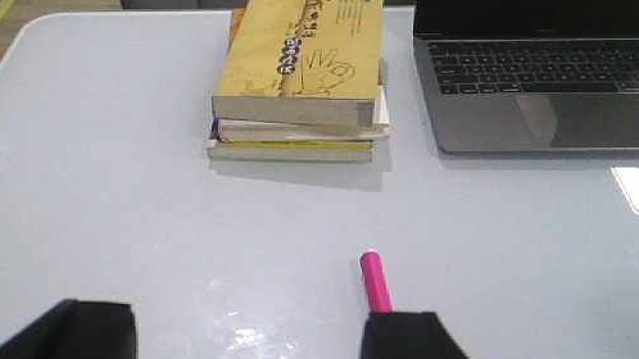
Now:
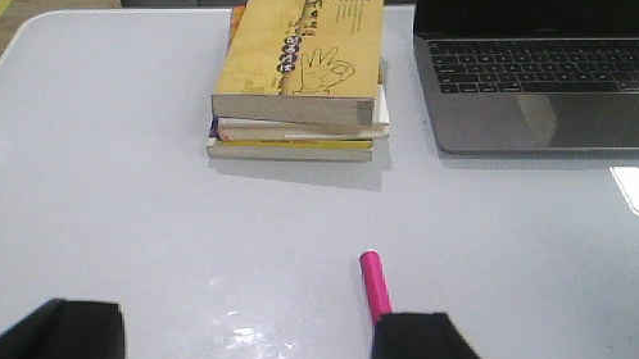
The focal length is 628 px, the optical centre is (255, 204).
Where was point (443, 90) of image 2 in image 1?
[443, 91]
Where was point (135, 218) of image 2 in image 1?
[136, 220]
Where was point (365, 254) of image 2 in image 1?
[365, 255]
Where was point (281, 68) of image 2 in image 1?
[281, 70]
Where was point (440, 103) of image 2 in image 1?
[440, 104]
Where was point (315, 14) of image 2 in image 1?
[314, 16]
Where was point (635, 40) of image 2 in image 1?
[635, 40]
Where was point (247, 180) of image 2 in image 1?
[247, 181]
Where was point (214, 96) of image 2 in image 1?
[215, 98]
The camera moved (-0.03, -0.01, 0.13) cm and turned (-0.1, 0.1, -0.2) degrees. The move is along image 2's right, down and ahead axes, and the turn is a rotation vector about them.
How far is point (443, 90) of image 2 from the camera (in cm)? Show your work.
In image 1: (443, 91)
Lens distortion: small
Without the rotation = (443, 91) rotated by (0.1, -0.1, 0.2) degrees = (442, 91)
Parallax in x = 442 - 443 = -1 px, too small to triangulate
Estimated depth ≈ 64.4 cm
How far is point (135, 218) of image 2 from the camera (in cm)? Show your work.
In image 1: (136, 220)
Lens distortion: small
Without the rotation = (136, 220) rotated by (0.1, -0.1, 0.2) degrees = (135, 218)
Parallax in x = 135 - 135 = 0 px, too small to triangulate
Estimated depth ≈ 54.1 cm
